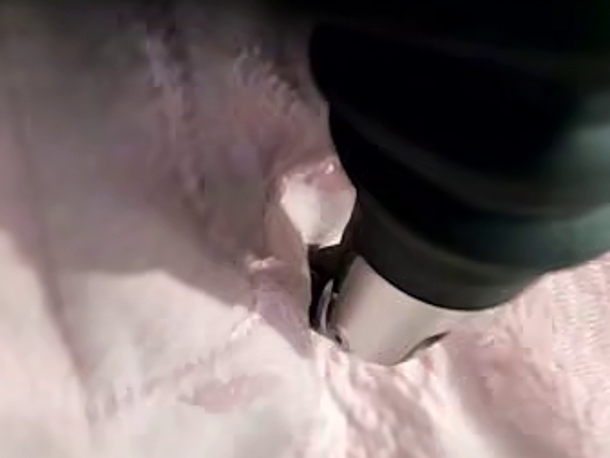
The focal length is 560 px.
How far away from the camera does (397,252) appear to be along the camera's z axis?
8.5 cm

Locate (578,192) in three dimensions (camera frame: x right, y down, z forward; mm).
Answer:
(26, -3, 60)

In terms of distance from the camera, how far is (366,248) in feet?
0.29

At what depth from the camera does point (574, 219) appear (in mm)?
68

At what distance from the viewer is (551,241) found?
7.1 centimetres

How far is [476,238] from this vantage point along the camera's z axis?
7.2 centimetres

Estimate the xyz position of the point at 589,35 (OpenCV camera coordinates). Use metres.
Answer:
(0.022, -0.015, 0.050)

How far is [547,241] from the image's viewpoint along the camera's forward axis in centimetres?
7.1

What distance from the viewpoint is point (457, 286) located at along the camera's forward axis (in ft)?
0.28

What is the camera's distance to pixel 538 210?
0.06m

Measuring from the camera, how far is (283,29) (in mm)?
100

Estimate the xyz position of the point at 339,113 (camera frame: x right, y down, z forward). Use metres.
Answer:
(0.004, -0.015, 0.075)
